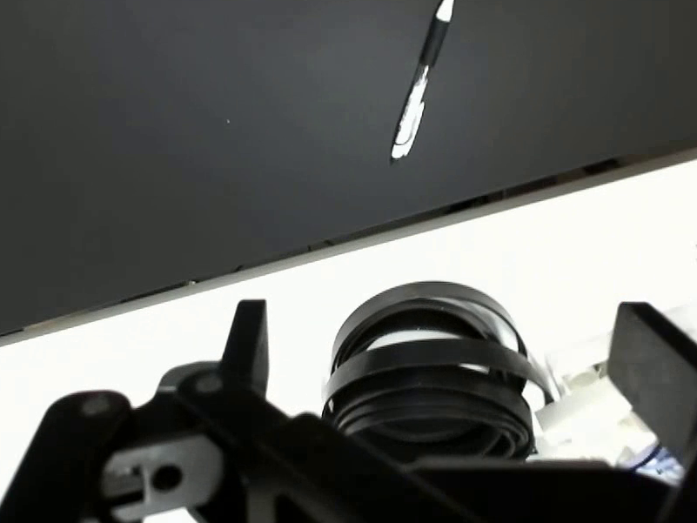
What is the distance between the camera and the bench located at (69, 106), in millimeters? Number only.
490
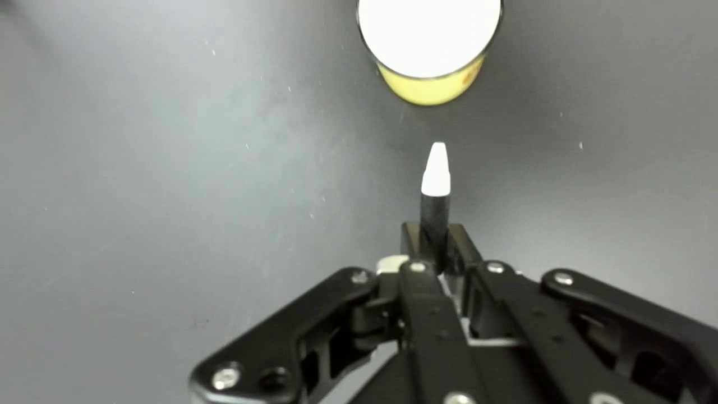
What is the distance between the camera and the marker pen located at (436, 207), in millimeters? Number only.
159
